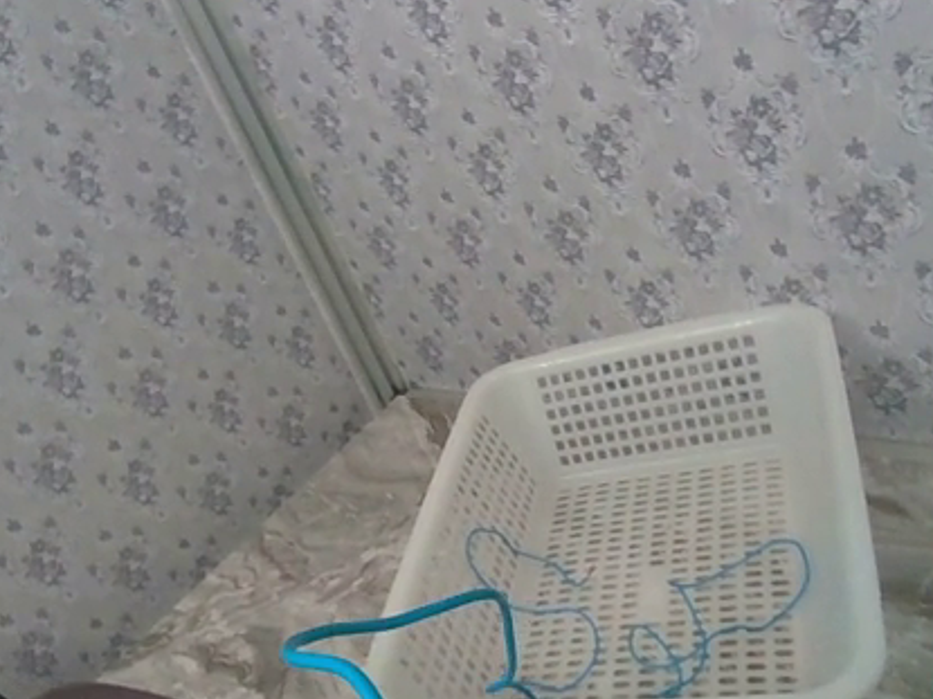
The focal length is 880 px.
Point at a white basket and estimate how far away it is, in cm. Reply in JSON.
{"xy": [639, 459], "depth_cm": 69.5}
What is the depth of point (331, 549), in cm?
79.9
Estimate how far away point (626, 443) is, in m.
0.69
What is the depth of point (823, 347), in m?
0.56
